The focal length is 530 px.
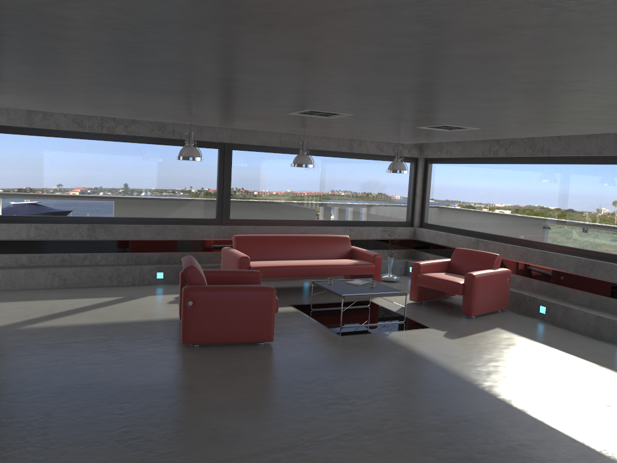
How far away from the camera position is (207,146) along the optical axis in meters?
9.50

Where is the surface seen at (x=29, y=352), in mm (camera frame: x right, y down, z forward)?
(-2857, 1238, 5478)

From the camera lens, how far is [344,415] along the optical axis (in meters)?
4.41

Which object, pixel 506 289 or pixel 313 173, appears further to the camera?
pixel 313 173

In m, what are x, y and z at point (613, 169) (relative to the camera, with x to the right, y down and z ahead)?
(4.34, -0.88, 7.59)

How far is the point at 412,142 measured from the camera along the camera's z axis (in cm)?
955

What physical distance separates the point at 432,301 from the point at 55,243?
243 inches

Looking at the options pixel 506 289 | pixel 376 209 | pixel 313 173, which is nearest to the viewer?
pixel 506 289

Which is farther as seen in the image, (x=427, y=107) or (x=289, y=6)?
(x=427, y=107)

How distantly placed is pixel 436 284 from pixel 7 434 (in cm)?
597

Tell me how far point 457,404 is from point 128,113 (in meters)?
5.31

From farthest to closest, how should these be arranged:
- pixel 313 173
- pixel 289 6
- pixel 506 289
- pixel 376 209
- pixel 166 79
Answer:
1. pixel 376 209
2. pixel 313 173
3. pixel 506 289
4. pixel 166 79
5. pixel 289 6

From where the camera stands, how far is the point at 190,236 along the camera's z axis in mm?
9467

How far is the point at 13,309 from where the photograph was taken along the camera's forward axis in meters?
7.02

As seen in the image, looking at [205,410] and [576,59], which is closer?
[576,59]

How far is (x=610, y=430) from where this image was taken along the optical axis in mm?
4409

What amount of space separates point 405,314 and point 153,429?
4.63 meters

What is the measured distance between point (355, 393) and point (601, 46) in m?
3.45

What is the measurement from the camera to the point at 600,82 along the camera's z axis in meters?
3.42

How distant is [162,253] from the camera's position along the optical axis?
9292 mm

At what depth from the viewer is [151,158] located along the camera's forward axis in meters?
9.17

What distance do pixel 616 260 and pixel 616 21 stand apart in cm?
627

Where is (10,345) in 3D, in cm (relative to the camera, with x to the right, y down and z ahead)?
(-316, 120, 566)
